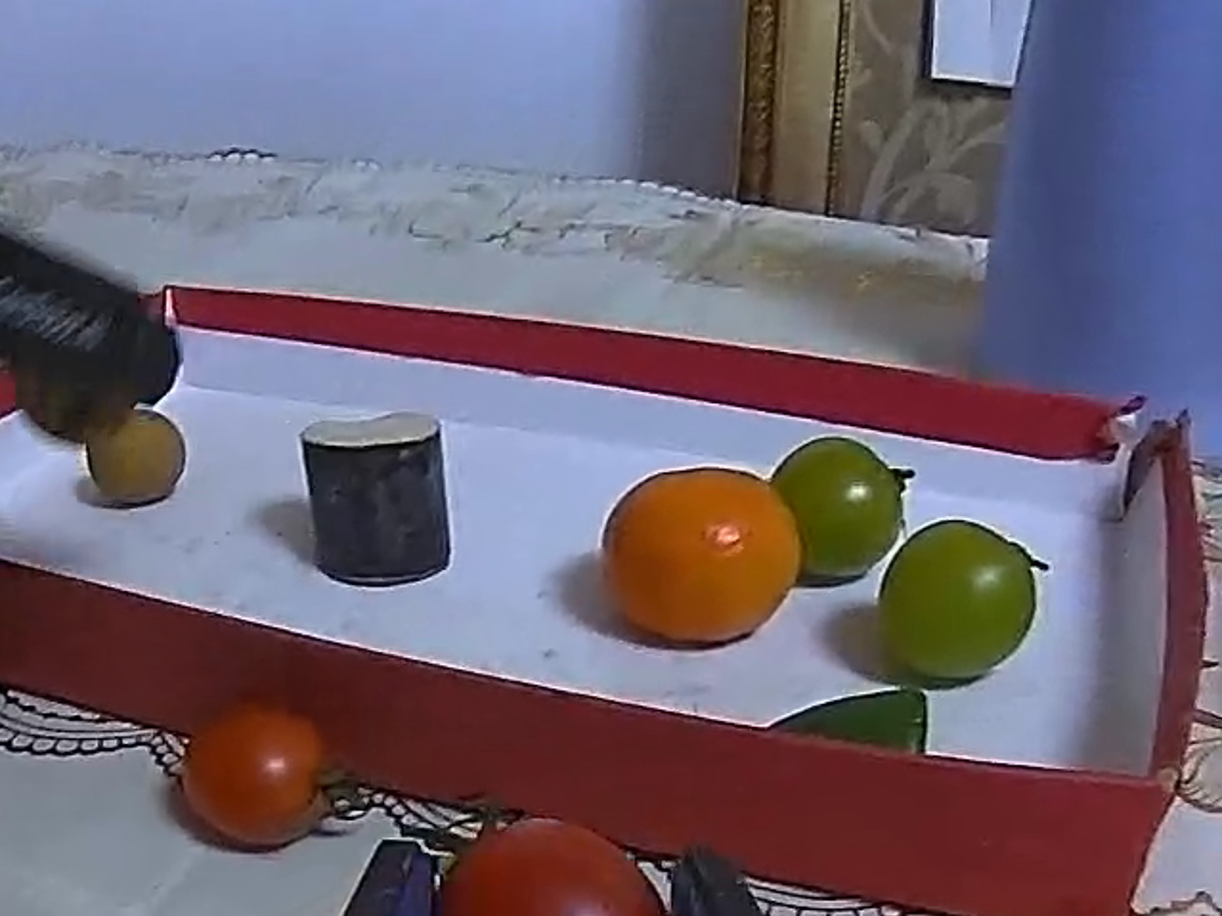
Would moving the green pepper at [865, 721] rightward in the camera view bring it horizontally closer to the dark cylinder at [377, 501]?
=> no
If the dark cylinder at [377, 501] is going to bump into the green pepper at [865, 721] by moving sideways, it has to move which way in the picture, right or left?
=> right
